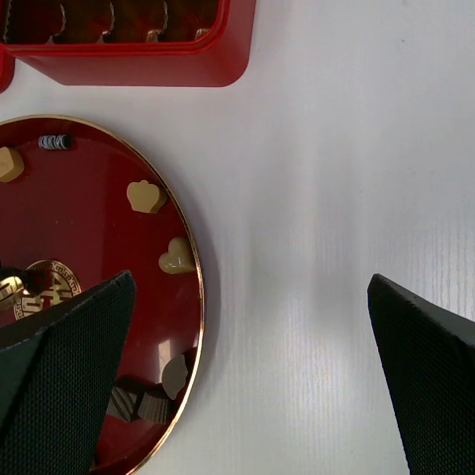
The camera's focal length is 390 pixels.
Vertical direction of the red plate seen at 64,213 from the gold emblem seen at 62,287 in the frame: up
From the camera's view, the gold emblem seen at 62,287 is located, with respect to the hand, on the left.
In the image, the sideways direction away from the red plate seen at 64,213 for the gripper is right.
